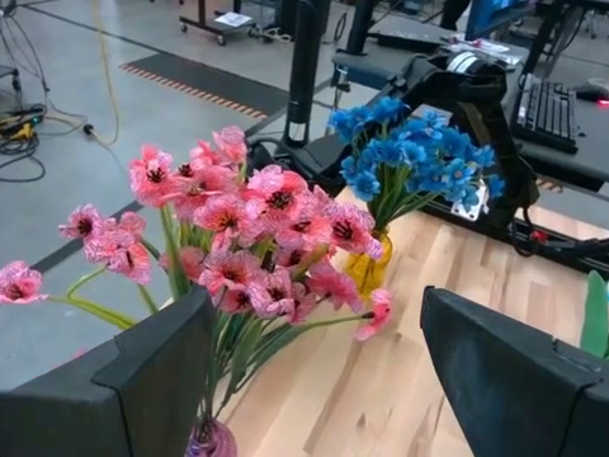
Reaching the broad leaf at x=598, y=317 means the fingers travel 222 mm right, 107 mm down and 166 mm forward.
